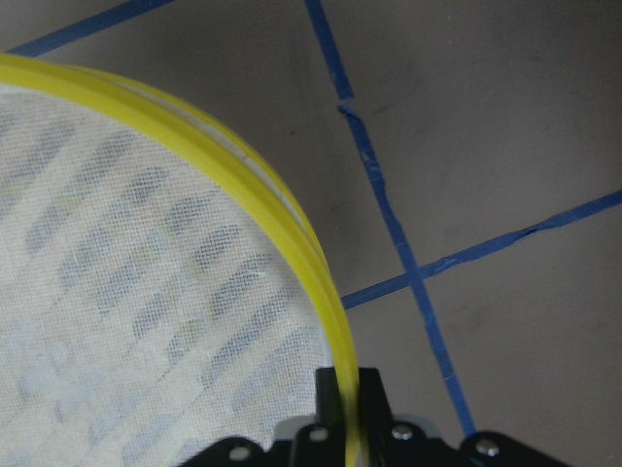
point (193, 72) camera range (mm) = 295
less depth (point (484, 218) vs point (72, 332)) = point (72, 332)
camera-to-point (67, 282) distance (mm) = 158
